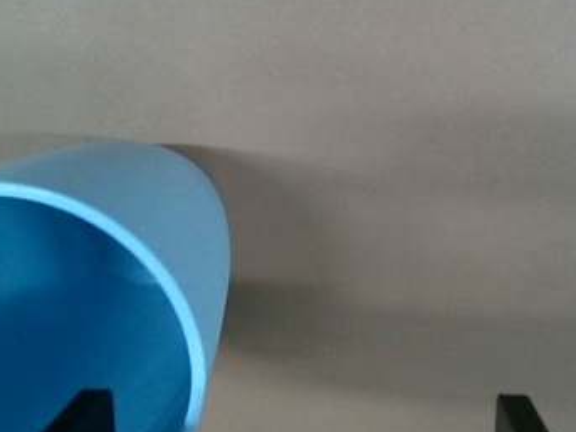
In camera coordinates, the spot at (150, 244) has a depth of 0.130 metres.
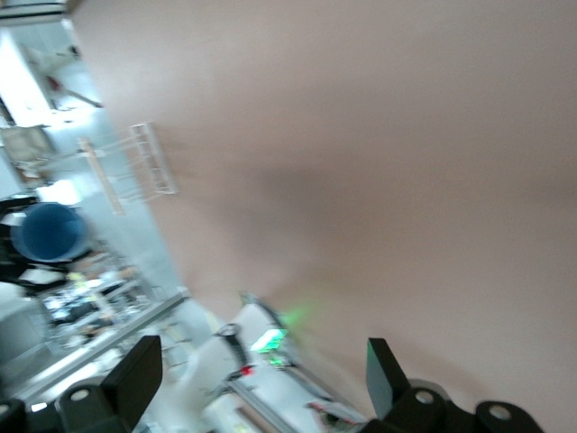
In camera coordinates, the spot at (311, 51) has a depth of 0.501 metres.
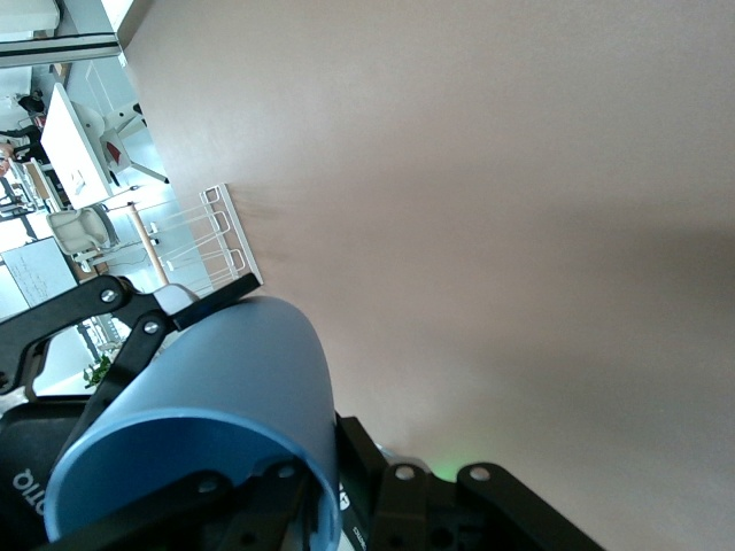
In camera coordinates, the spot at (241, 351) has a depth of 0.136 metres.
